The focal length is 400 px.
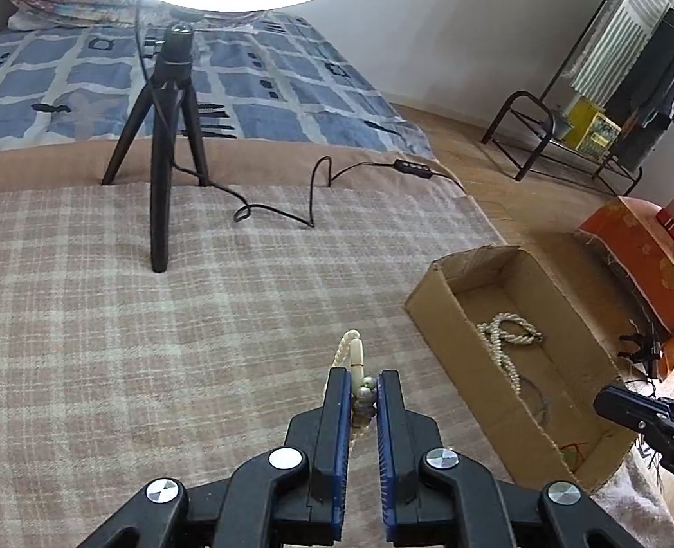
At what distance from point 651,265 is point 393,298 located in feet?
4.964

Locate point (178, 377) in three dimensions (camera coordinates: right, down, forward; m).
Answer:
(-0.117, 0.075, 0.268)

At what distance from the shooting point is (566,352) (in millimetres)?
404

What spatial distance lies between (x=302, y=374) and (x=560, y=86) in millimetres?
2314

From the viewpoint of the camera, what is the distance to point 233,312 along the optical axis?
1.062 ft

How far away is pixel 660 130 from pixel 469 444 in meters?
2.534

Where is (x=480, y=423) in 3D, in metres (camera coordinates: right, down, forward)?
(0.129, 0.137, 0.327)

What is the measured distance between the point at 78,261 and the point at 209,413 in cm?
18.1

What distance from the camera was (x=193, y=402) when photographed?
26.0cm

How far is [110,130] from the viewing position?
453 mm

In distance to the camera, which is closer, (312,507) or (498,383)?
(312,507)

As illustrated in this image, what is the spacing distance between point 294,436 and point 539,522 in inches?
2.34

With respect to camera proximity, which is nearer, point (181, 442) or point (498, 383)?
point (181, 442)

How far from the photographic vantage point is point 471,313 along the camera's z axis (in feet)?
1.376

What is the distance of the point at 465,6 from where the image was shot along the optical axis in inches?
58.69

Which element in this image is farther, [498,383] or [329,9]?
[329,9]

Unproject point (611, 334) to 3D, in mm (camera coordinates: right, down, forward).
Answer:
(992, 216, 1175)

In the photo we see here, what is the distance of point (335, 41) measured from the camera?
4.892 feet

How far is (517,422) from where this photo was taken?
0.286 meters

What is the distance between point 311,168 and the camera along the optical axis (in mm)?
516

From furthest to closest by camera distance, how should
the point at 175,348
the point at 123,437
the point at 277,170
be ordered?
the point at 277,170 → the point at 175,348 → the point at 123,437

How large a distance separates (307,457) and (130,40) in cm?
94.8

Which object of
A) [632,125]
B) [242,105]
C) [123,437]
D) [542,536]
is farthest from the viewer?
[632,125]
